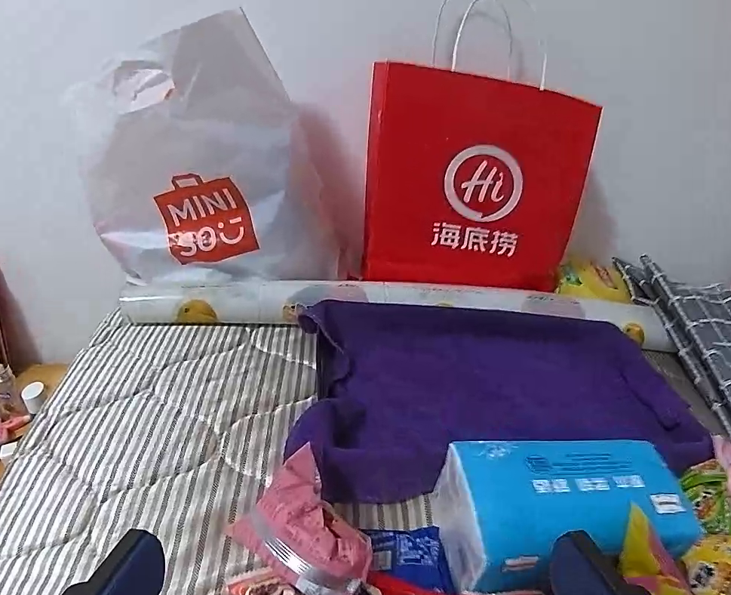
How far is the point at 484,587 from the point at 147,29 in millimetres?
637

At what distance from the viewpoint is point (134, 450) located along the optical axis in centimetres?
30.0

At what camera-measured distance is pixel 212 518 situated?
0.253m

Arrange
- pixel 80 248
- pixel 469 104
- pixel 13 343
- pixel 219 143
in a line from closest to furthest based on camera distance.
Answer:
1. pixel 219 143
2. pixel 469 104
3. pixel 80 248
4. pixel 13 343

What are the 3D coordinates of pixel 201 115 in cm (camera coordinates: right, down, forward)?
(-13.9, -16.5, 36.7)

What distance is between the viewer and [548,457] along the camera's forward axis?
24.6 centimetres

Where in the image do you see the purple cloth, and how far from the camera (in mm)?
(488, 391), 395 mm

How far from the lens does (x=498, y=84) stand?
16.69 inches

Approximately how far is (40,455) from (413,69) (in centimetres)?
47.1

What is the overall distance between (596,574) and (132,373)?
0.403m

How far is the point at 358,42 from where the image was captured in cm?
49.2

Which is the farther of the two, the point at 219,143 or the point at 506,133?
the point at 506,133

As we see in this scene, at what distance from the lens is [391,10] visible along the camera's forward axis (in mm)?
474

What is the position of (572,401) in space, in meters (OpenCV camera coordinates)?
(0.193, 0.088, 0.392)

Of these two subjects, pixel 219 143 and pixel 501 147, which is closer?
pixel 219 143

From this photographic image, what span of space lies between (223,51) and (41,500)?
37.9cm

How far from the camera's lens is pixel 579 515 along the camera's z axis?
0.208 metres

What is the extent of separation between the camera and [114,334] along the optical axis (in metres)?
0.440
